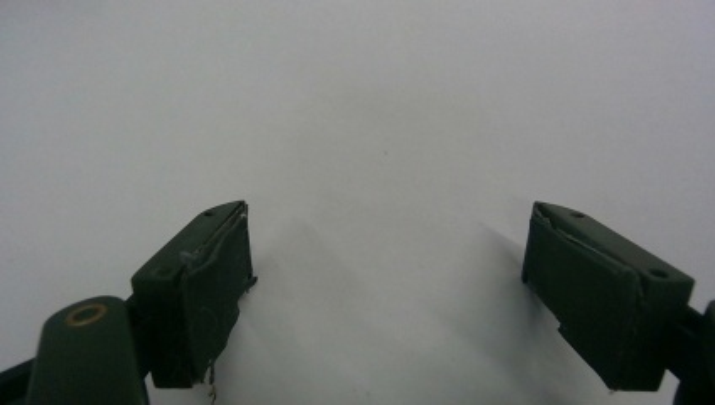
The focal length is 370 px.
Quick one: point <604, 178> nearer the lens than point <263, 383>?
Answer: No
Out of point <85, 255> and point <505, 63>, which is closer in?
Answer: It looks like point <85, 255> is nearer.
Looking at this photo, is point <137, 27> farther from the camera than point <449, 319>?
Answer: Yes
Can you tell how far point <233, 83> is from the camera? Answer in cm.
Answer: Approximately 14.1 cm.
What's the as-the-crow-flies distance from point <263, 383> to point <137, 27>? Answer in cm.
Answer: My estimate is 15.4 cm.
